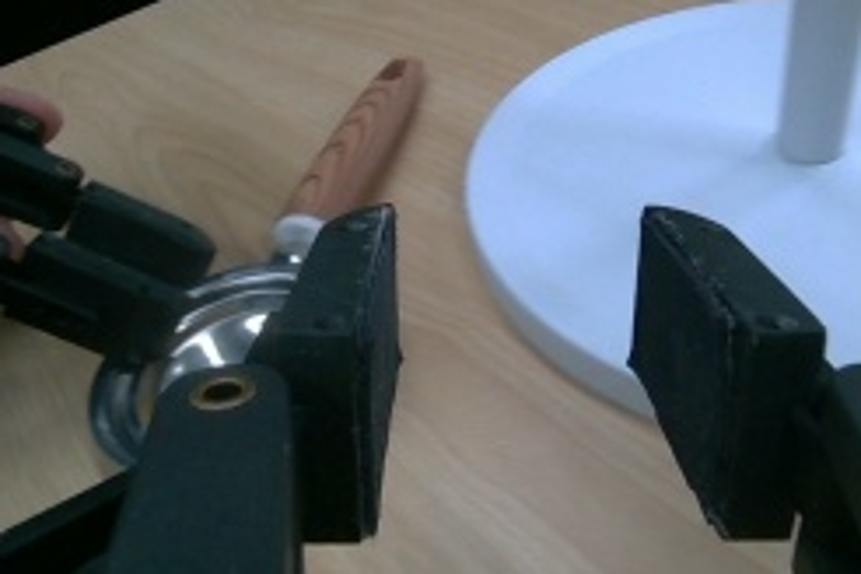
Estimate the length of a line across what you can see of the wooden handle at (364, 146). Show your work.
True span ≈ 2.0 cm
Edges: (338, 129), (388, 162)
Apparent span = √((388 − 338)² + (162 − 129)²) = 60 px
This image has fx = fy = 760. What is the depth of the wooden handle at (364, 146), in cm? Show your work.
Distance from the camera = focal length × true span ÷ apparent span = 760 × 2.0 ÷ 60 = 25.3 cm
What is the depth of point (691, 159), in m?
0.233
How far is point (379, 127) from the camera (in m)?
0.268
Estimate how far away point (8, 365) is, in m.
0.225
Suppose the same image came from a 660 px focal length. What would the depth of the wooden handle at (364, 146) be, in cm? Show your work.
Distance from the camera = focal length × true span ÷ apparent span = 660 × 2.0 ÷ 60 = 22.0 cm
